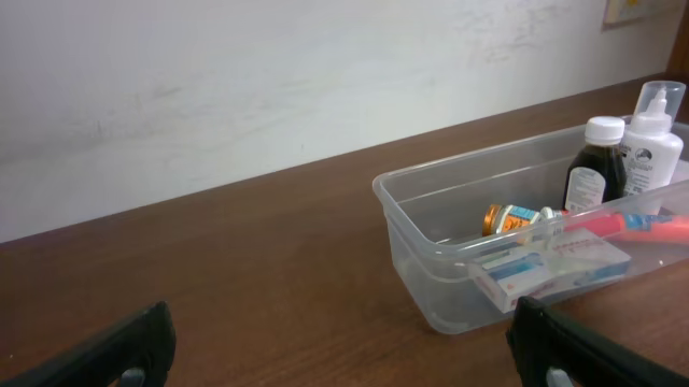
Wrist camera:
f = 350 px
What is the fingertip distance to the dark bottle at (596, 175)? Roughly 36.8 cm.
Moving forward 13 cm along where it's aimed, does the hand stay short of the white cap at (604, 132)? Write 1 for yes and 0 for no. 1
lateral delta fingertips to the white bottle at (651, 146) About 29.2 cm to the right, I think.
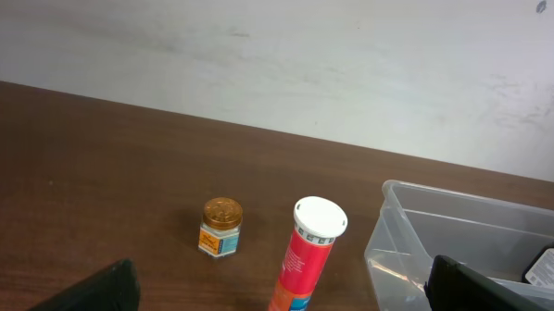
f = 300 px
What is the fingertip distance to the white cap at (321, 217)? Roughly 8.8 cm.
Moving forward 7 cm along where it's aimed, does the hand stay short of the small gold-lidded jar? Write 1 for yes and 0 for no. 1
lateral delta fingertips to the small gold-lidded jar About 6.3 cm to the left, I think.
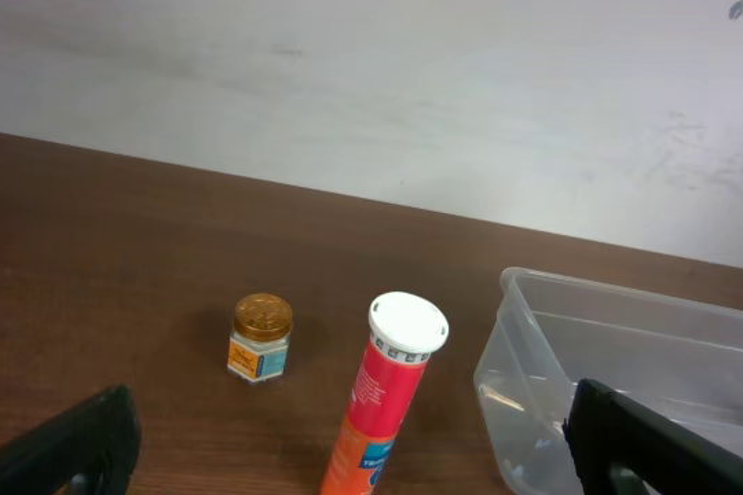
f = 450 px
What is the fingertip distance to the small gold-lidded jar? Roughly 21.4 cm.
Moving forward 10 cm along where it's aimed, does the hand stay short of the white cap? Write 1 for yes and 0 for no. 0
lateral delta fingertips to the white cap About 2.1 cm to the right, I think.
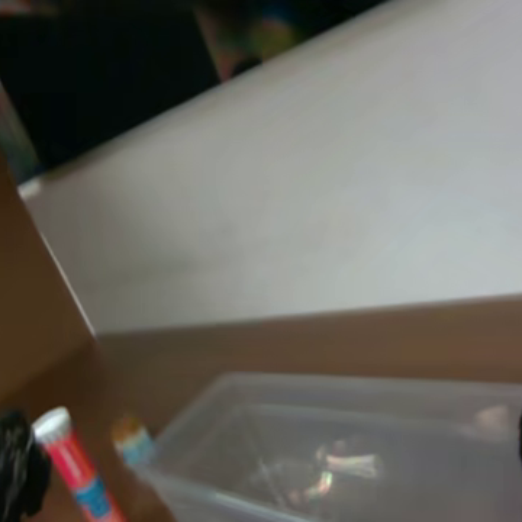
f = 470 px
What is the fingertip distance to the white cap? Roughly 39.2 cm.
